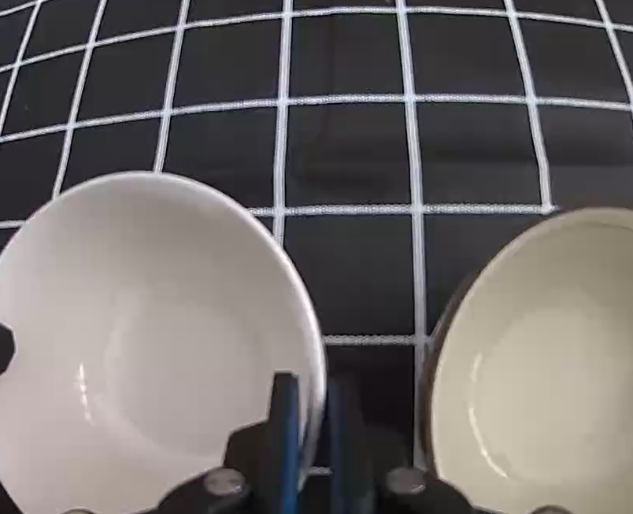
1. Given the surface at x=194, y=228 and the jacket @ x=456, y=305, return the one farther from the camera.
I don't see any jacket in this image.
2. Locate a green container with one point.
I don't see the green container anywhere in the frame.
